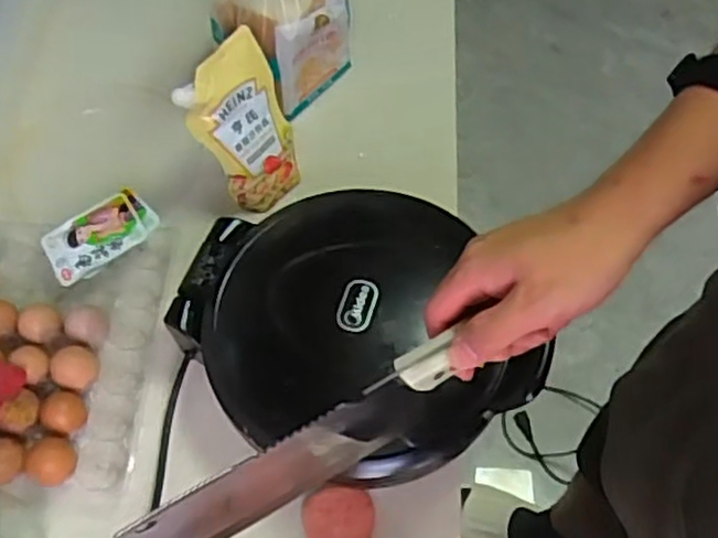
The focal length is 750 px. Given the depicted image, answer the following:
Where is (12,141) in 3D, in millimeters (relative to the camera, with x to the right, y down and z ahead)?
(-418, -154, 898)

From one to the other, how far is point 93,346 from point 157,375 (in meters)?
0.07

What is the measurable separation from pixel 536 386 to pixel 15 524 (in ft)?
1.51

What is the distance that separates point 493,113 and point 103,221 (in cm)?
143.1

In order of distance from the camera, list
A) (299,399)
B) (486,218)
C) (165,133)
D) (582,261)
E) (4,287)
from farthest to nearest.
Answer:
(486,218) > (165,133) > (4,287) > (299,399) > (582,261)

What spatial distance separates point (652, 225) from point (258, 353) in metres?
0.36

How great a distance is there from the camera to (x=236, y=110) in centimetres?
77.0

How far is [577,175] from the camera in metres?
1.96

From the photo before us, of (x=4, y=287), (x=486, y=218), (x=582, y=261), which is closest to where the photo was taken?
(x=582, y=261)

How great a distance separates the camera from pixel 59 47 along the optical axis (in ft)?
3.35

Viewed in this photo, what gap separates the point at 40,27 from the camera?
3.333ft

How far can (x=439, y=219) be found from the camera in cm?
72.2

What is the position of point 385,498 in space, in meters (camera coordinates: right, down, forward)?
(0.024, 0.205, 0.670)

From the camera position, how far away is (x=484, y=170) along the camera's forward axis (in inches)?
74.97

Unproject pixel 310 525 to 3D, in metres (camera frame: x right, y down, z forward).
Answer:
(-0.043, 0.227, 0.663)

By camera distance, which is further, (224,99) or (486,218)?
(486,218)

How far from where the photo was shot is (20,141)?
90.3cm

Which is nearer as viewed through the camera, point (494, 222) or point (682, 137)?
point (682, 137)

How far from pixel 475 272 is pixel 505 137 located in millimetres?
1601

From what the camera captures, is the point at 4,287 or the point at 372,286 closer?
the point at 372,286

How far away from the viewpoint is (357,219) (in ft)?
2.40

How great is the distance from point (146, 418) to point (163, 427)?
0.02m

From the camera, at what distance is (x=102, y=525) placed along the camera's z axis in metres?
0.68
